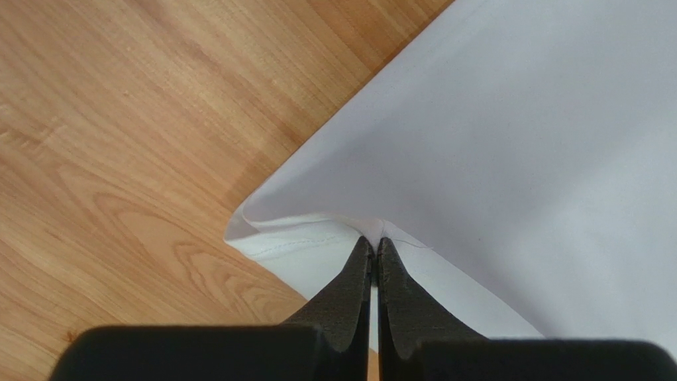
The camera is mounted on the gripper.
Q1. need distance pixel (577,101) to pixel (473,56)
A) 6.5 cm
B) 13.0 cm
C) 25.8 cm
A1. A) 6.5 cm

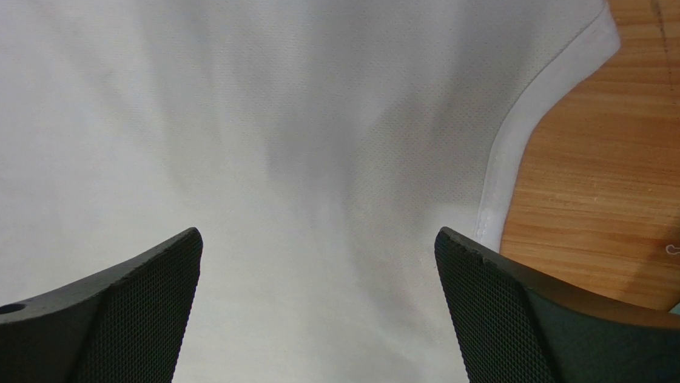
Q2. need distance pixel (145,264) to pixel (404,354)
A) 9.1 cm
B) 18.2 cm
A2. B) 18.2 cm

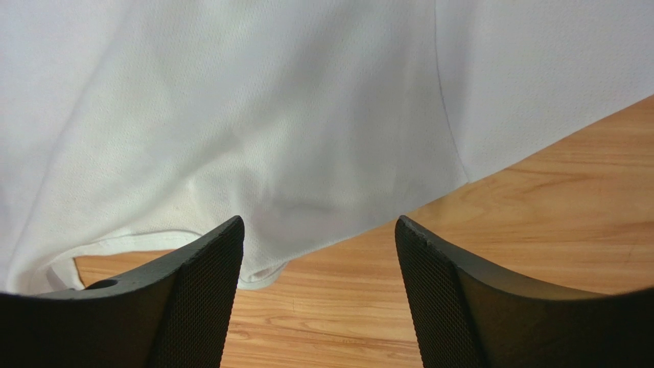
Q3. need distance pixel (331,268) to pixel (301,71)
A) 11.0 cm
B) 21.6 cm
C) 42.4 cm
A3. A) 11.0 cm

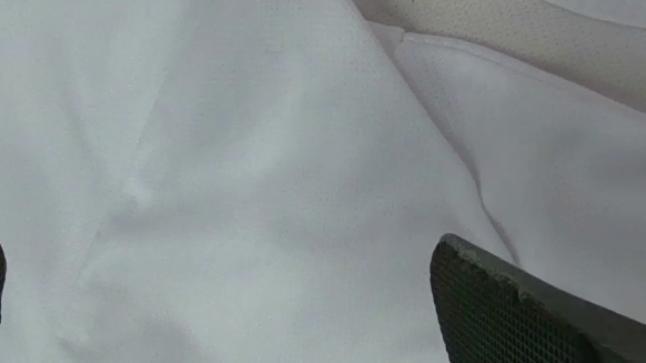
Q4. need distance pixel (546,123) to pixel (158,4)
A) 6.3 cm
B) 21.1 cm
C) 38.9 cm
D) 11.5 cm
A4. D) 11.5 cm

